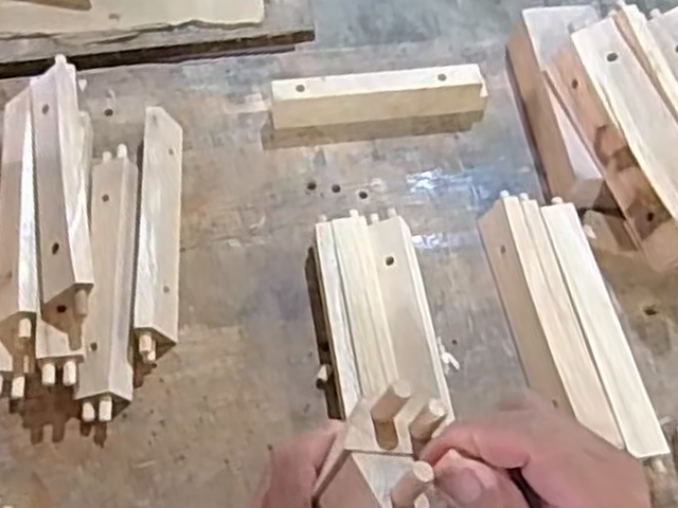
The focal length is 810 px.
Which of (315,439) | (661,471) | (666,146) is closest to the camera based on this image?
(315,439)

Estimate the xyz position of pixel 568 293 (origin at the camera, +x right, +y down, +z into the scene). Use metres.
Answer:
(0.212, 0.037, 0.758)

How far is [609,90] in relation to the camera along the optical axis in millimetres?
802

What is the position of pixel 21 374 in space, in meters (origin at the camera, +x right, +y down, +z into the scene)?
(-0.281, 0.106, 0.704)

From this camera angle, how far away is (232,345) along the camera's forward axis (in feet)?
2.463

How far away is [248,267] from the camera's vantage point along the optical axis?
31.22 inches

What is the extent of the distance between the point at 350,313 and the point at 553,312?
18.7cm

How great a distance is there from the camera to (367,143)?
87.3cm

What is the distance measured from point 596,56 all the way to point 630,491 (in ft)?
1.981

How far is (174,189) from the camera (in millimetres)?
817

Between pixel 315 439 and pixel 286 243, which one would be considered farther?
pixel 286 243

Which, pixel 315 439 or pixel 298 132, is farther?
pixel 298 132

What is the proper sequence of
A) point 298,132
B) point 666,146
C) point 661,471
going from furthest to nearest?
point 298,132 > point 666,146 > point 661,471

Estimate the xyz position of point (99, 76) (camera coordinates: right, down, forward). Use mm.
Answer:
(-268, -198, 893)

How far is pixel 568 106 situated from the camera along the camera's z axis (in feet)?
2.702

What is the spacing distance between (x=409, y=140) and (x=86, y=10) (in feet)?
1.318

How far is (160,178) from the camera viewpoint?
79.3cm

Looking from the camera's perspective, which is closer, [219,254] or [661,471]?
[661,471]

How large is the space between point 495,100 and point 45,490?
0.612 metres

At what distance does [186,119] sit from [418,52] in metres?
0.279

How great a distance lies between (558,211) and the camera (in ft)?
2.620

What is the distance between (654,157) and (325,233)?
1.045 feet

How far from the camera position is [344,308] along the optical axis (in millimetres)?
734
